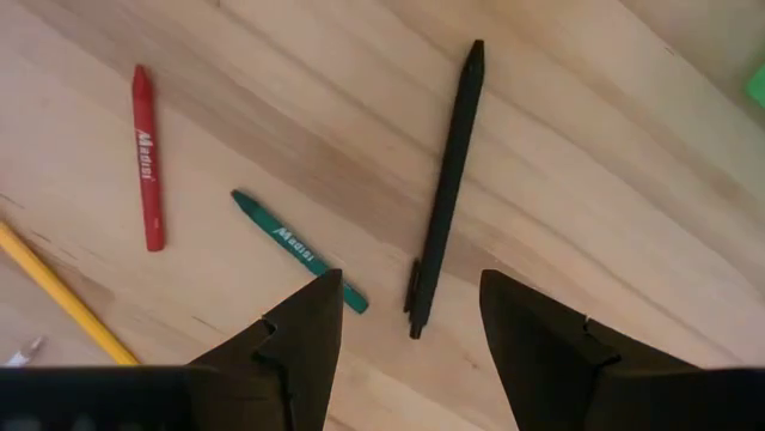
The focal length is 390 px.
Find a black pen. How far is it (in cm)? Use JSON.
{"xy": [448, 180], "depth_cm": 17.9}
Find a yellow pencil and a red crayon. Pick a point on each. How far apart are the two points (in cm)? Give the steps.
Yellow pencil: pixel (60, 293), depth ≈ 21.0 cm
Red crayon: pixel (147, 157), depth ≈ 18.5 cm
Gap in the image plane ≈ 9.5 cm
Depth gap = 21.0 - 18.5 = 2.5 cm
Total distance = sqrt(gap in the image plane^2 + depth gap^2) = sqrt(9.5^2 + 2.5^2) = 9.8 cm
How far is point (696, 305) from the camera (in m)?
0.20
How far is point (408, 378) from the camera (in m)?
0.22
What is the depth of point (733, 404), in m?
0.04
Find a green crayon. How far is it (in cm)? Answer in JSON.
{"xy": [300, 250], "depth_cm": 19.5}
